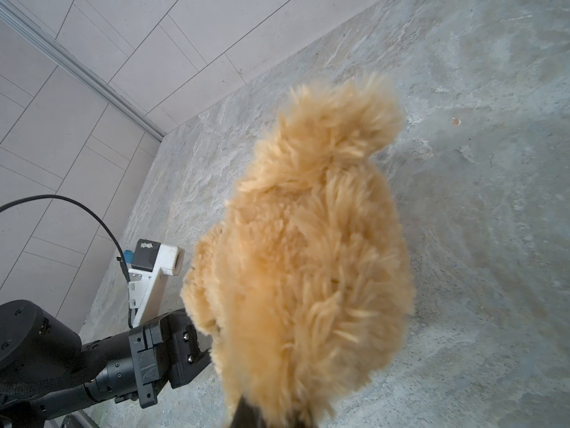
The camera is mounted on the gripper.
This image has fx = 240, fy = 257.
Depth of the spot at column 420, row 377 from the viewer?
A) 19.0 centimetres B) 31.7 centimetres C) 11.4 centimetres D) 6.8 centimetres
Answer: A) 19.0 centimetres
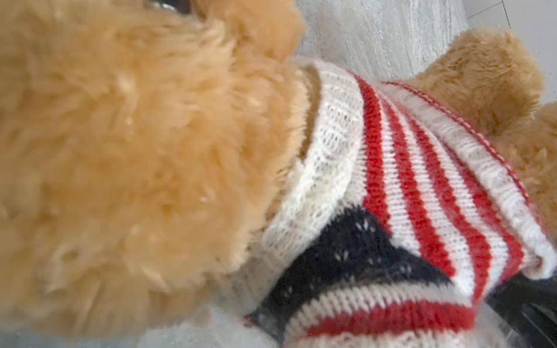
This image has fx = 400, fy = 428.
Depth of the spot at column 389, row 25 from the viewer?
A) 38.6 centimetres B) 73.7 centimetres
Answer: A) 38.6 centimetres
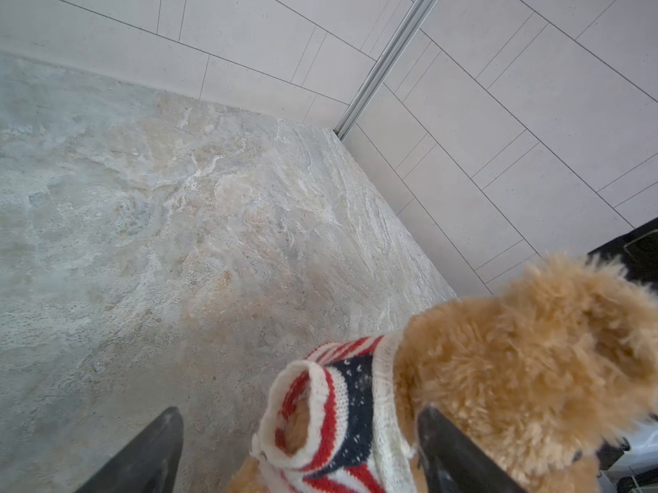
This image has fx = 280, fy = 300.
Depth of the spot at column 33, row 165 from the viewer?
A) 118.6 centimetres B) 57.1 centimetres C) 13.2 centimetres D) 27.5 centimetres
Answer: D) 27.5 centimetres
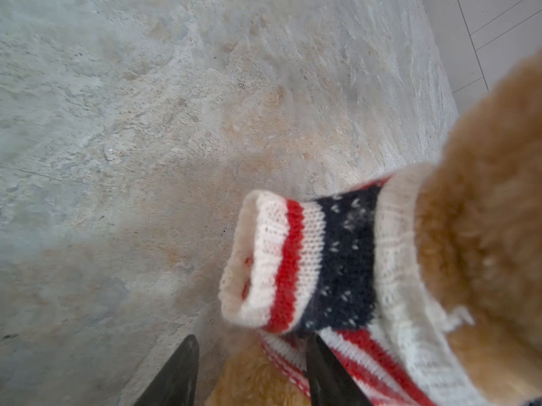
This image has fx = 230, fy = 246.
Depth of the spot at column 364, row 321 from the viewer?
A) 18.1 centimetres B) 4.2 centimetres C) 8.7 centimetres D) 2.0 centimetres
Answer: C) 8.7 centimetres
